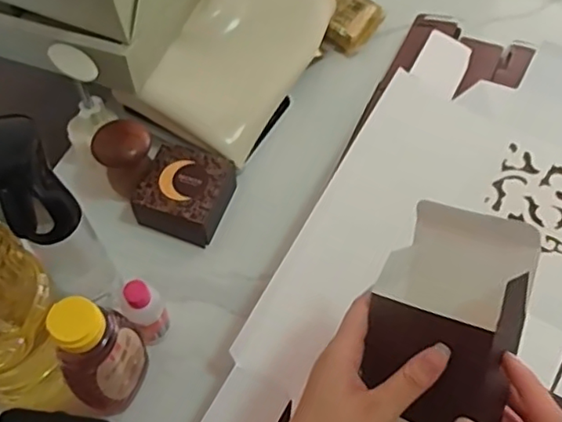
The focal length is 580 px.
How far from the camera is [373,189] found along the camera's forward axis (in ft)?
2.03

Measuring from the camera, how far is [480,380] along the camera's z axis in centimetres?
35.9

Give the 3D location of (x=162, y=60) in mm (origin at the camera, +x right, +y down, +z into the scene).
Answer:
(-134, -166, 659)

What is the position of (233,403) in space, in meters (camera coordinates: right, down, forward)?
(-0.043, 0.173, 0.506)

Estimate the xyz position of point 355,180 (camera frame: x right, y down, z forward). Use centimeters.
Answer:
(7.4, -2.9, 61.3)

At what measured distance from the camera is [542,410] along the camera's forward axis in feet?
1.16

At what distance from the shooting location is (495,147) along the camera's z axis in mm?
667

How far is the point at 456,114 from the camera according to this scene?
27.00 inches

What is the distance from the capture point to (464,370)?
0.36 metres

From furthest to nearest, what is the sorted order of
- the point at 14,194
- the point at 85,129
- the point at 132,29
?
1. the point at 85,129
2. the point at 132,29
3. the point at 14,194

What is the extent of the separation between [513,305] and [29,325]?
1.189 feet

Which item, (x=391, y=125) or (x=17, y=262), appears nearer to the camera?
(x=17, y=262)

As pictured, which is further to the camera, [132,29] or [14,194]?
[132,29]

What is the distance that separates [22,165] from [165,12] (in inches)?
11.60

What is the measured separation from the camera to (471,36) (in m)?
0.77

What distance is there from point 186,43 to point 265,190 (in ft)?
0.62

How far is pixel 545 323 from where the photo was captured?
535mm

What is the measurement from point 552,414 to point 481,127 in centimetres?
39.9

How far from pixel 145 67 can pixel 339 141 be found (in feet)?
0.79

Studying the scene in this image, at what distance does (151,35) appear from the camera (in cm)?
62.3

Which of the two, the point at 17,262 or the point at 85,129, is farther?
the point at 85,129

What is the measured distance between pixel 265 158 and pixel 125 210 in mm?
175

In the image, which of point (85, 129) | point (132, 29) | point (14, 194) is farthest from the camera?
point (85, 129)
